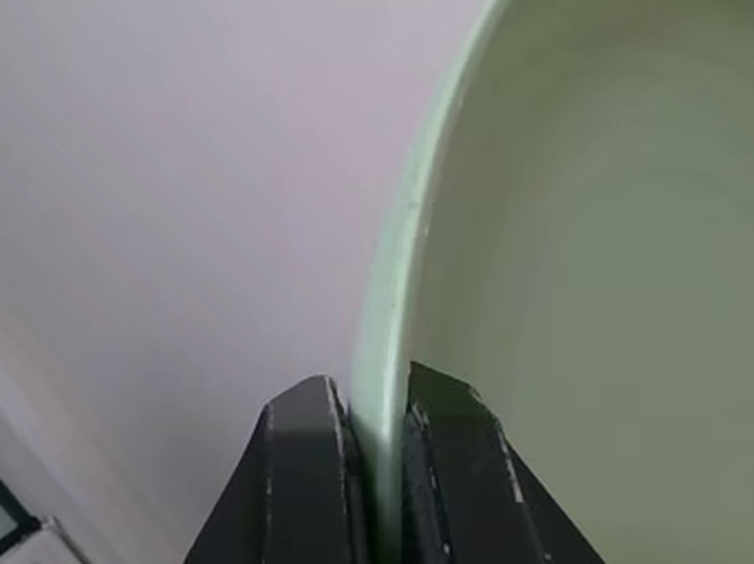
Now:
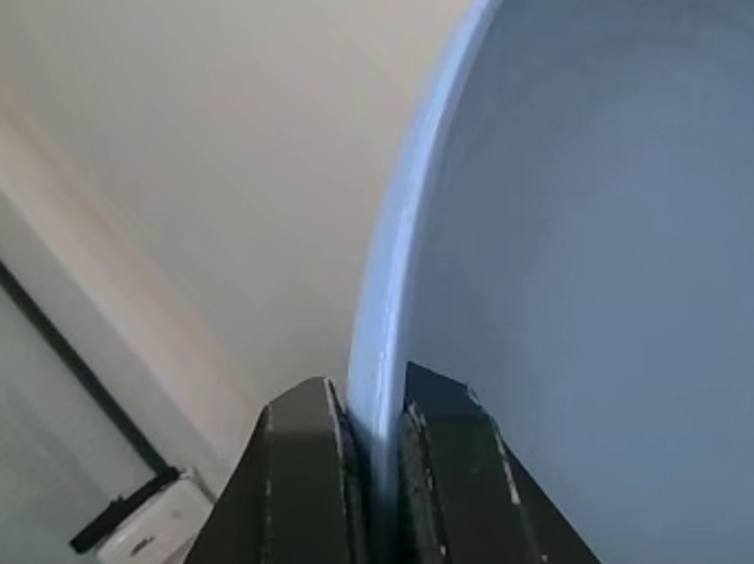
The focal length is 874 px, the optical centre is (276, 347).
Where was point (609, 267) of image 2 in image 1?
hidden
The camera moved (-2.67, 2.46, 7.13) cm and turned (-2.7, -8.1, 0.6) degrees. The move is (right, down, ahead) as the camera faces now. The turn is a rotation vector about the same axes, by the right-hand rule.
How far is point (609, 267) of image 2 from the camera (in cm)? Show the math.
Same point in image 1: hidden, so can't triangulate
Estimated depth ≈ 13.8 cm
